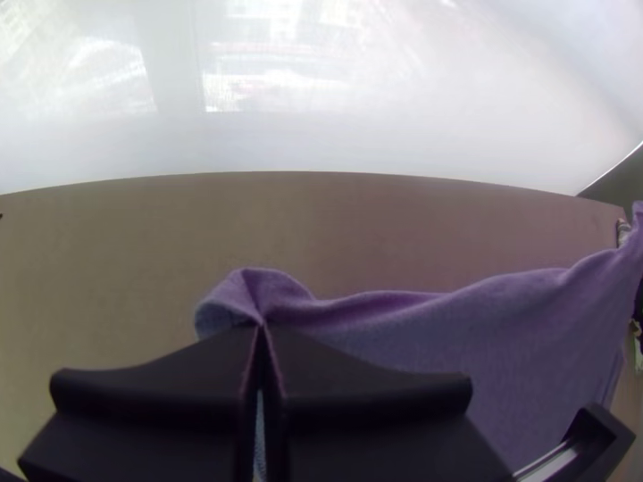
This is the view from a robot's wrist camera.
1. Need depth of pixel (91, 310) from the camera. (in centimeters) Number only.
18.4
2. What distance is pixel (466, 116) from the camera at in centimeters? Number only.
51.9
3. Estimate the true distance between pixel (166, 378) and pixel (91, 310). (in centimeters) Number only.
20.8
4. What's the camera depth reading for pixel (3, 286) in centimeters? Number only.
16.2
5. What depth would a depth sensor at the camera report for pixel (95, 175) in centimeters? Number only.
49.9
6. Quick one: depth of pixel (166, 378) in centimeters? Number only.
4.3
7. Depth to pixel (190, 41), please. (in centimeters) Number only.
30.8
